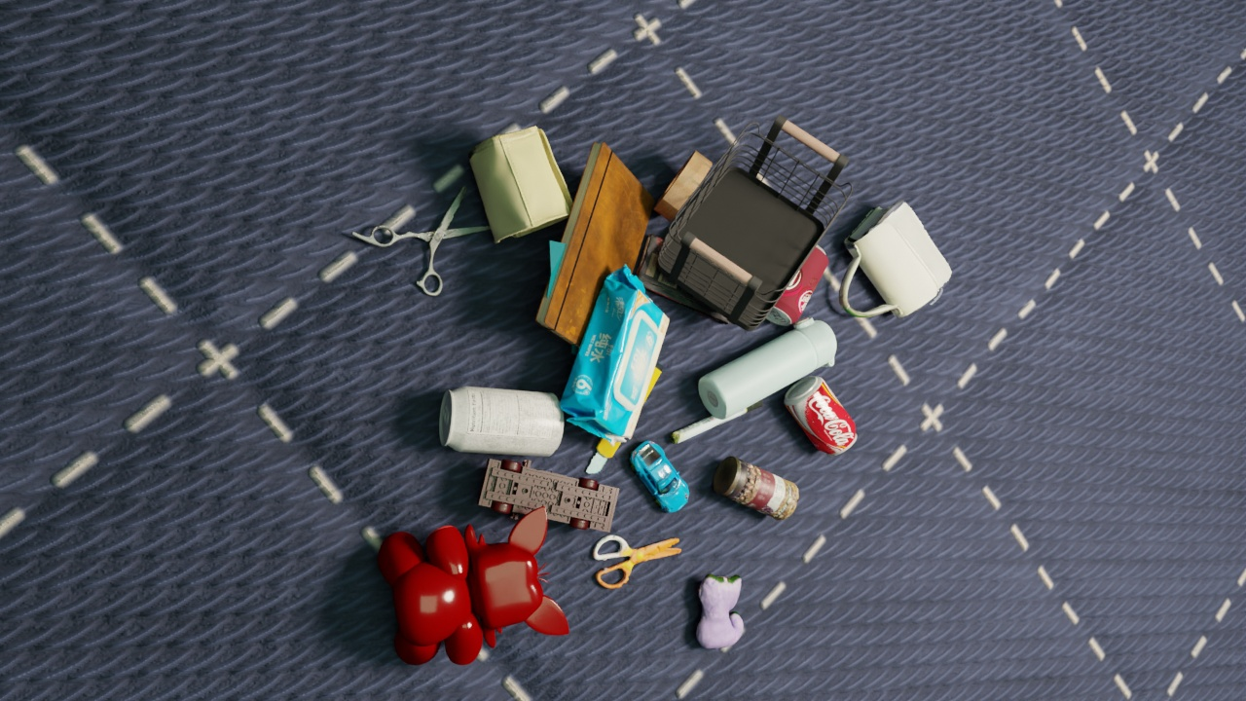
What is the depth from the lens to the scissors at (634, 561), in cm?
116.7
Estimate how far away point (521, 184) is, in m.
1.036
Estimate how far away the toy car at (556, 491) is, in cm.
109.5
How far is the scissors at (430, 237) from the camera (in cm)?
107.9
